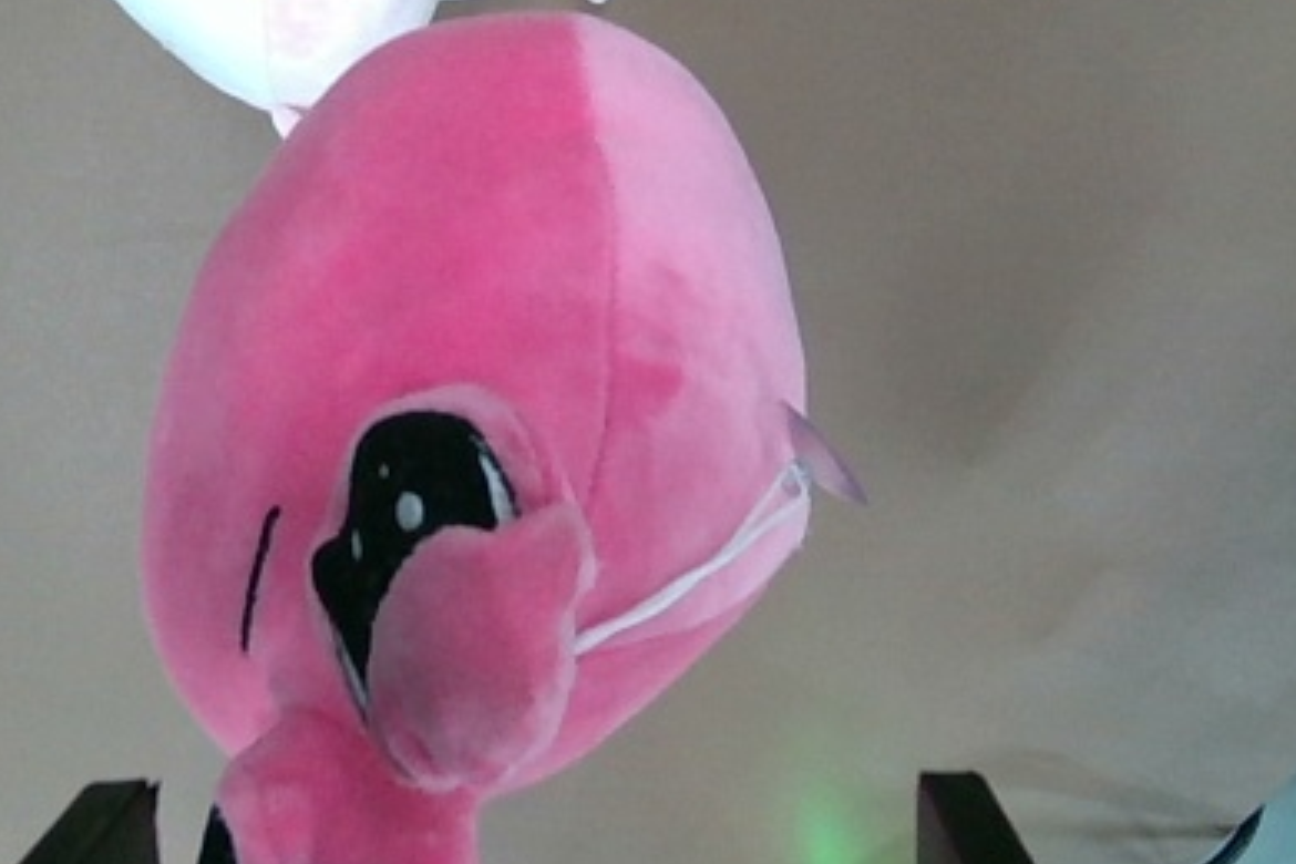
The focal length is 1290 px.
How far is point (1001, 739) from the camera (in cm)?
80.9
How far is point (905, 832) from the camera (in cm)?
85.6
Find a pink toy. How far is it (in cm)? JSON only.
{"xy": [486, 453], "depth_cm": 17.0}
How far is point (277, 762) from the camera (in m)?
0.171
